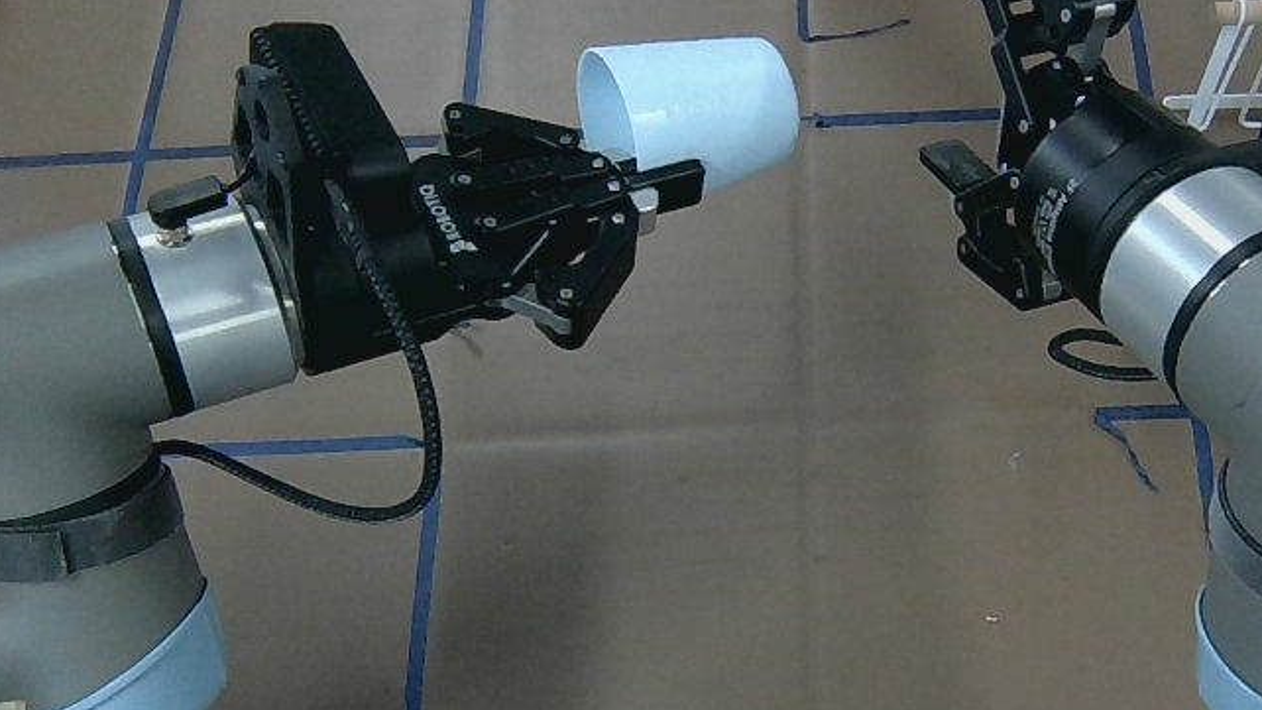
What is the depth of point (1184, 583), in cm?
82.7
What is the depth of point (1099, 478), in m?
0.86
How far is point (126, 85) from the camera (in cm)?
103.6
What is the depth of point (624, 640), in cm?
83.3
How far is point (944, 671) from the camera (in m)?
0.81
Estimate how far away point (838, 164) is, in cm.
96.5
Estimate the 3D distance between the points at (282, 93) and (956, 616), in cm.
50.9
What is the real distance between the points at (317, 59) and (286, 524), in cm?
46.5
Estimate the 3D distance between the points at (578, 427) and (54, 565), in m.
0.43
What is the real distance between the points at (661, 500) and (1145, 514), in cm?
30.2
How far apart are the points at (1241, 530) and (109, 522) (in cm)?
39.8
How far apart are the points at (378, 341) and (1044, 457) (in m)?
0.47
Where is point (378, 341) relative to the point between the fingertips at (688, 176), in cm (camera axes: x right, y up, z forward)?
-11.4, -7.9, -7.7
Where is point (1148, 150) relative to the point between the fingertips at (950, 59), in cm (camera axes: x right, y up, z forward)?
5.3, -7.0, -13.5
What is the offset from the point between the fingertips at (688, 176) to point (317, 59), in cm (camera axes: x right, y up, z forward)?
-12.1, 1.6, -12.6
